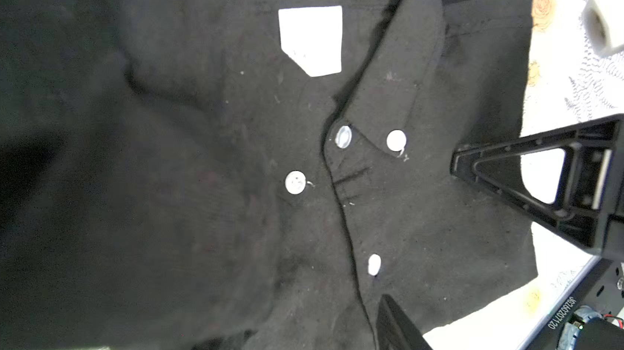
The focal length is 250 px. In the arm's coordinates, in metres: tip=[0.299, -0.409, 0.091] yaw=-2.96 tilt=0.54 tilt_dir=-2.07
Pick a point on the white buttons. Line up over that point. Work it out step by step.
White buttons: pixel (294, 182)
Spot straight below the gripper: (280, 263)
Error right in the image ≈ 0.008 m
Error up in the image ≈ 0.039 m
Image right, in the arm's axes = (cos(yaw), sin(yaw)) = (cos(-2.96), sin(-2.96)) = (-0.984, -0.181)
Image up, in the arm's axes = (-sin(yaw), cos(yaw)) = (0.181, -0.984)
Move = error right × image right + error up × image up = 0.008 × (-0.984, -0.181) + 0.039 × (0.181, -0.984) = (-0.001, -0.040) m
New position = tip + move = (0.299, -0.409) + (-0.001, -0.040) = (0.298, -0.449) m
Distance to move = √((-0.001)² + (-0.040)²) = 0.040 m
Already lined up (within 0.02 m)? 0.040 ≥ 0.02, so no
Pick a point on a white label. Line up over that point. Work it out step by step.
White label: pixel (311, 40)
Spot straight below the gripper: (280, 263)
Error right in the image ≈ 0.016 m
Error up in the image ≈ 0.108 m
Image right, in the arm's axes = (cos(yaw), sin(yaw)) = (cos(-2.96), sin(-2.96)) = (-0.984, -0.181)
Image up, in the arm's axes = (-sin(yaw), cos(yaw)) = (0.181, -0.984)
Move = error right × image right + error up × image up = 0.016 × (-0.984, -0.181) + 0.108 × (0.181, -0.984) = (0.004, -0.109) m
New position = tip + move = (0.299, -0.409) + (0.004, -0.109) = (0.303, -0.518) m
Distance to move = √(0.004² + (-0.109)²) = 0.109 m
Already lined up (within 0.02 m)? 0.109 ≥ 0.02, so no
